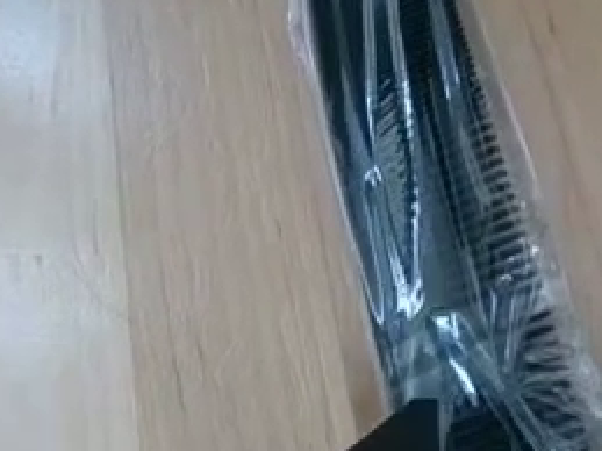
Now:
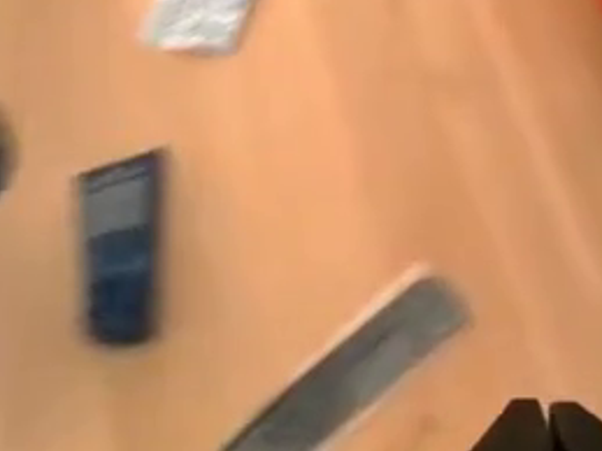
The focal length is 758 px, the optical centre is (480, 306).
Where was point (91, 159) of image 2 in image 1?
out of view
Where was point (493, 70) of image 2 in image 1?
out of view
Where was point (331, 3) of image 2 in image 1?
out of view
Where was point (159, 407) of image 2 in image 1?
out of view
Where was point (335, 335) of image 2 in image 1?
out of view
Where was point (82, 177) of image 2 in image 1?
out of view
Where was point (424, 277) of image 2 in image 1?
out of view
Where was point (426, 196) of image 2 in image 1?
out of view
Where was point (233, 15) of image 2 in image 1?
out of view
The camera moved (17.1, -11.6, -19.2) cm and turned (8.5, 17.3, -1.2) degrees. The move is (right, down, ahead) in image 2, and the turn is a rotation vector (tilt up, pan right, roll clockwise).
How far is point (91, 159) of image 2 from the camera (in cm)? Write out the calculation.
Same point in image 1: out of view, so can't triangulate
Depth ≈ 38.5 cm
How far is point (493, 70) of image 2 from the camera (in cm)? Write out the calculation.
Same point in image 1: out of view, so can't triangulate
Depth ≈ 39.0 cm
